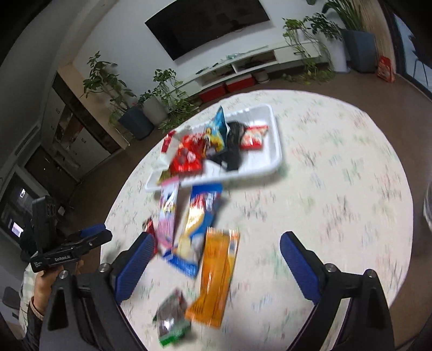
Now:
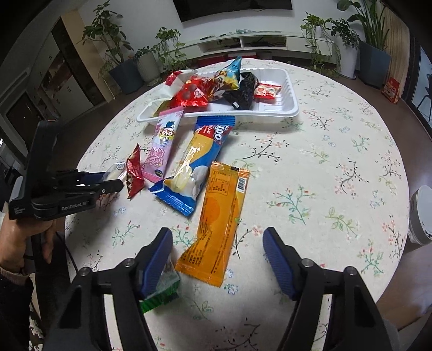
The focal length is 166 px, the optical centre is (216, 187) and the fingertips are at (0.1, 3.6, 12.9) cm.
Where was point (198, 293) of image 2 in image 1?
[203, 334]
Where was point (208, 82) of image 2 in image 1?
[199, 141]
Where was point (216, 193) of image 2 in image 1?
[211, 259]
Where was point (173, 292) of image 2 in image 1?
[185, 333]
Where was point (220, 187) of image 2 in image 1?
[214, 254]
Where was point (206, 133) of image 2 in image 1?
[198, 205]
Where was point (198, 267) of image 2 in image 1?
[201, 315]
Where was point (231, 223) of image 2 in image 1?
[223, 283]
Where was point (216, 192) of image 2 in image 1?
[210, 258]
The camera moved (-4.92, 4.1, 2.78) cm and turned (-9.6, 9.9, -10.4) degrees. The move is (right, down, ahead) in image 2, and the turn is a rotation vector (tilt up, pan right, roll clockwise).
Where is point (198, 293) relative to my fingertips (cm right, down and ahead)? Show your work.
Match in image 1: (203, 334)
Lens distortion: too large to triangulate
Depth by eye ≈ 12.0 cm
Right of the camera ≈ -1.6 cm
Down from the camera ≈ 9.1 cm
From the fingertips = (right, down, depth) - fingertips = (-1.6, 9.1, 12.0) - (0.1, 3.6, 12.9) = (-1.7, 5.5, -0.9) cm
Between the fingers? no
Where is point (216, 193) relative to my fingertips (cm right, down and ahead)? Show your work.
Match in image 1: (211, 259)
Lens distortion: small
Corrected for the turn = (211, 259) rotated by (9.6, -9.9, 10.4) degrees = (173, 225)
Parallax in x = 173 - 216 = -43 px
Pixels from centre = 173 - 216 = -43 px
Depth = (focal length · move right - pixels from centre · move ahead) / parallax = (166 · (-4.92) - (-43) · 2.78) / (-43) = (-816.72 - (-119.54)) / (-43) = -697.18 / (-43) = 16.2 cm
Right of the camera = (x - centre x) · depth / focal length = (216 - 216) · 16.2 / 166 = 0.0 cm
Down from the camera = (y - centre y) · depth / focal length = (193 - 187) · 16.2 / 166 = 0.6 cm
From the fingertips = (right, down, depth) - fingertips = (0.0, 0.6, 16.2) - (0.1, 3.6, 12.9) = (-0.1, -3.0, 3.3) cm
Between the fingers? no
